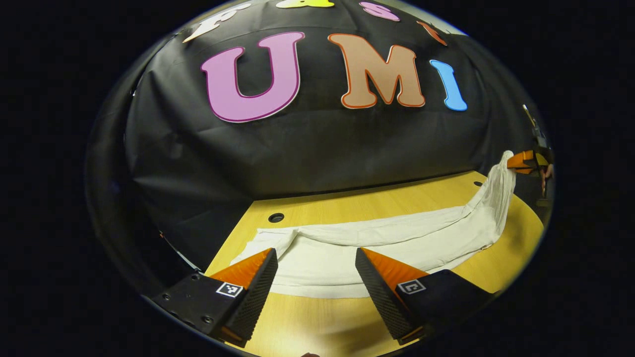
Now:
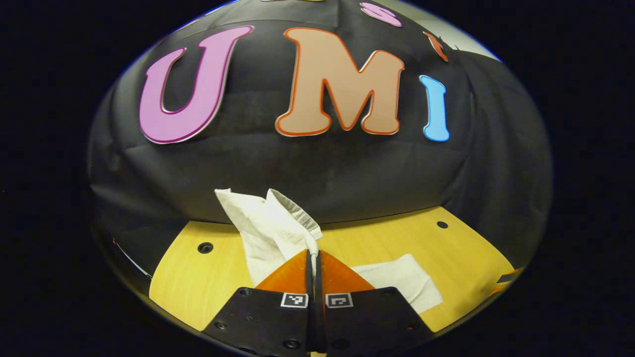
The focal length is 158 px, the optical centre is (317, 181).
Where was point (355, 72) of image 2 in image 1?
[384, 63]
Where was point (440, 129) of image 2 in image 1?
[458, 100]
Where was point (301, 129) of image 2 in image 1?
[359, 103]
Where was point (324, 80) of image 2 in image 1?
[366, 70]
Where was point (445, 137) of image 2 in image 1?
[464, 107]
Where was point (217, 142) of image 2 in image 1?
[294, 117]
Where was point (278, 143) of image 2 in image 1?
[341, 115]
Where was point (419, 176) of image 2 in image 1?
[449, 140]
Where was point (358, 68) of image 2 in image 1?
[385, 60]
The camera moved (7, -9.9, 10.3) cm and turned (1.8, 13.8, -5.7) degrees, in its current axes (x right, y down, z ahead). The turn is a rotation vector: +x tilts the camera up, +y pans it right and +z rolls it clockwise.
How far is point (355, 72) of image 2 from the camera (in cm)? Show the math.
Match in image 1: (384, 63)
Lens distortion: too large to triangulate
Depth ≈ 25.7 cm
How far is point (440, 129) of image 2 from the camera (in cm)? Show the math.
Match in image 1: (458, 100)
Lens distortion: too large to triangulate
Depth ≈ 38.9 cm
